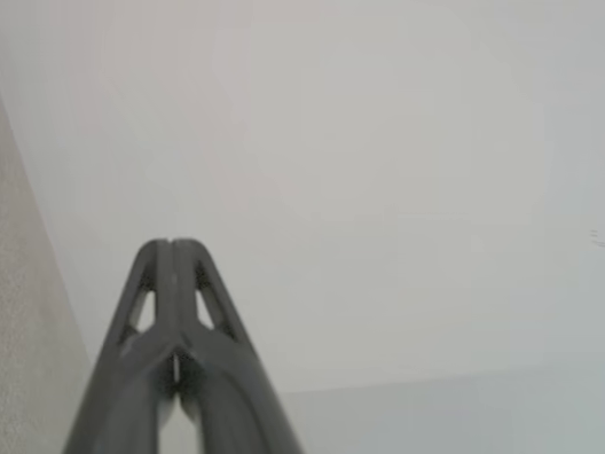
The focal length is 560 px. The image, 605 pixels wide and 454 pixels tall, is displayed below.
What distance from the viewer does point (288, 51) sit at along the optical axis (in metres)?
0.488

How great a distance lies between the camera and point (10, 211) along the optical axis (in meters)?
0.360

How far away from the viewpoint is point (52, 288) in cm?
43.2

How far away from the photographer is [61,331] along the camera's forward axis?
1.459ft
